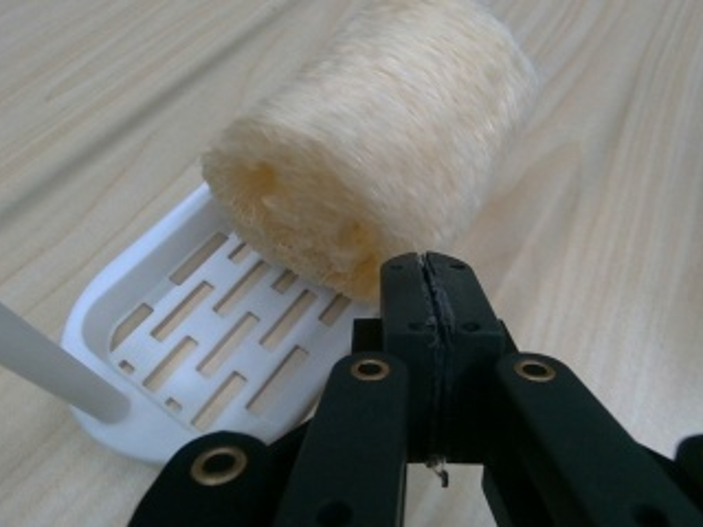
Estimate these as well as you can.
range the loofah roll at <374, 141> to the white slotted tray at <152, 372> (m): 0.089
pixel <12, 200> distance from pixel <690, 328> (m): 0.229
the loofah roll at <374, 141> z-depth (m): 0.102
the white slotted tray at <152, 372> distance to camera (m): 0.135
